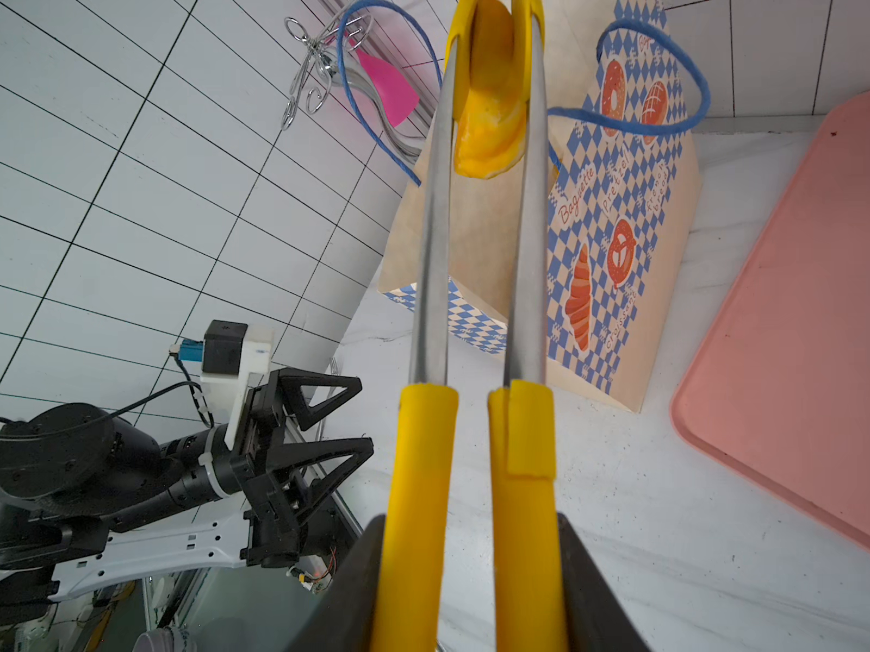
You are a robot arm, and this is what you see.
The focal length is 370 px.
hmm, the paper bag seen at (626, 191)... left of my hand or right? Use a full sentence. To grasp the paper bag, the jaws have to slide right.
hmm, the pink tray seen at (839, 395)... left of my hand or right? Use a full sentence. To grasp the pink tray, the jaws have to slide right.
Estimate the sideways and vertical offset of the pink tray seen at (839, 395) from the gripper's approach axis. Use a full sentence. The sideways and vertical offset from the gripper's axis to the pink tray seen at (839, 395) is 32.2 centimeters right and 10.4 centimeters down.
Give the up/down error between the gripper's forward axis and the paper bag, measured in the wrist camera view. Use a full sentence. Aligning the fingers with the paper bag, as seen in the wrist camera, takes a vertical move of 4.6 centimeters up.
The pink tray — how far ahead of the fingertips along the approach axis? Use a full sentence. The pink tray lies ahead of the gripper tips, along the gripper axis, by 20.0 centimeters.
